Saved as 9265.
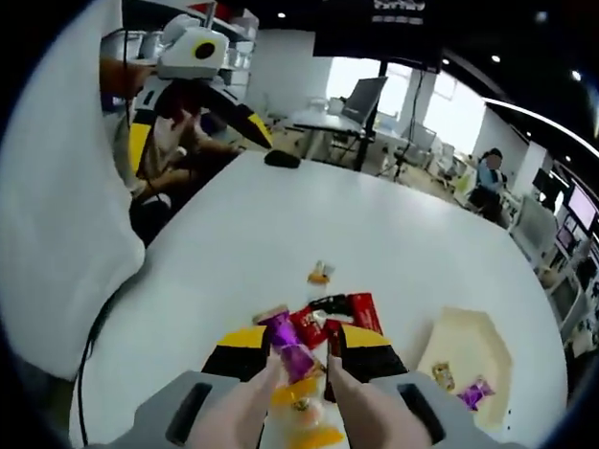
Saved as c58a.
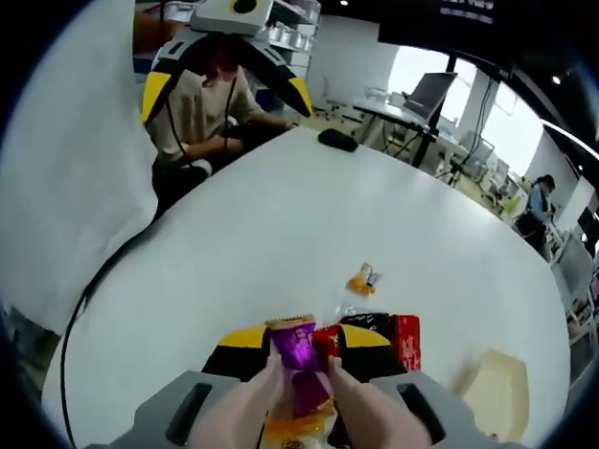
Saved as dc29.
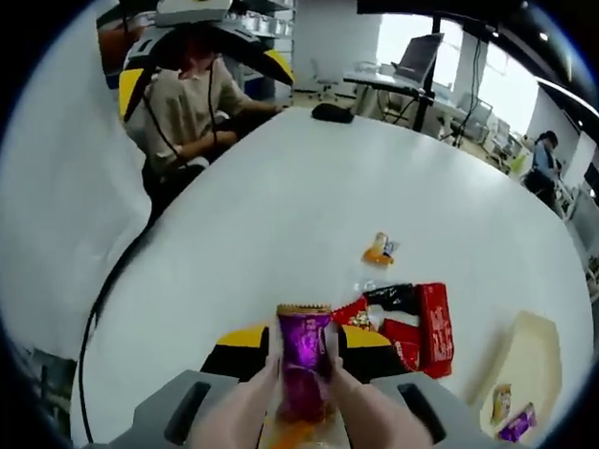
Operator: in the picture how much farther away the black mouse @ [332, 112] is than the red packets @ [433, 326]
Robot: 29.6 cm
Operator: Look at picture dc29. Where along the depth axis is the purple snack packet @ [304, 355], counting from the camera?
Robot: 11.0 cm
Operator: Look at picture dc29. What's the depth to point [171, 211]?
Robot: 21.8 cm
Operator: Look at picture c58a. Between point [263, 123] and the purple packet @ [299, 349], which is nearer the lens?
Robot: the purple packet @ [299, 349]
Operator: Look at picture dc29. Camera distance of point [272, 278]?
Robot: 16.3 cm
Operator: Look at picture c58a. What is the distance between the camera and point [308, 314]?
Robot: 16.3 cm
